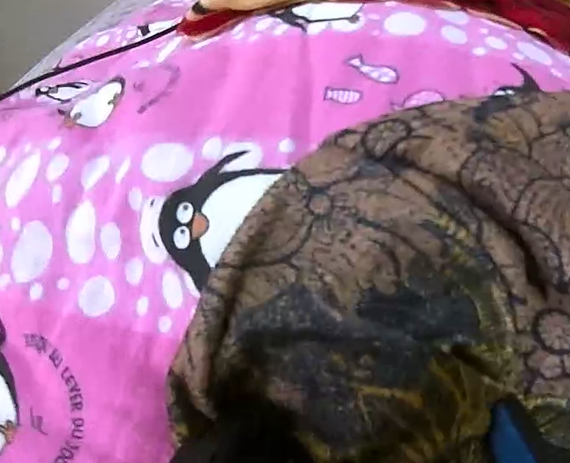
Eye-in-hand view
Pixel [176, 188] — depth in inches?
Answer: 5.3
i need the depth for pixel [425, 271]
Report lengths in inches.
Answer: 3.6
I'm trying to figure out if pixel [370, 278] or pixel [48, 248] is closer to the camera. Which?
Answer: pixel [370, 278]
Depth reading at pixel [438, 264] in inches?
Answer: 3.6
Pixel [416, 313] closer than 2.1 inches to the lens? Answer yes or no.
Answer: no
